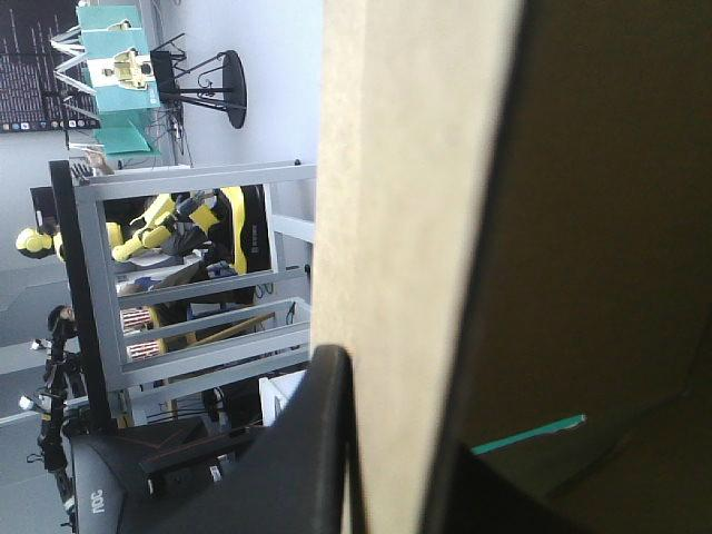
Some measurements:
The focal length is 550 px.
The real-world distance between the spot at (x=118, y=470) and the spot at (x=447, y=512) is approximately 70.4 inches.
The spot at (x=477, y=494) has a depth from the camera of 2.6 inches.
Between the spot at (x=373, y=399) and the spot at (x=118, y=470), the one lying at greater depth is the spot at (x=118, y=470).
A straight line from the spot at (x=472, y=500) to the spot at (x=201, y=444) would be 67.9 inches long.
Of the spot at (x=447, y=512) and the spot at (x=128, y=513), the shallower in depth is the spot at (x=447, y=512).
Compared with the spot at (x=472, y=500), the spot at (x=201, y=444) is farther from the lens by 61.6 inches.
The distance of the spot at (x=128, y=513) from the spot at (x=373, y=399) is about 65.5 inches.
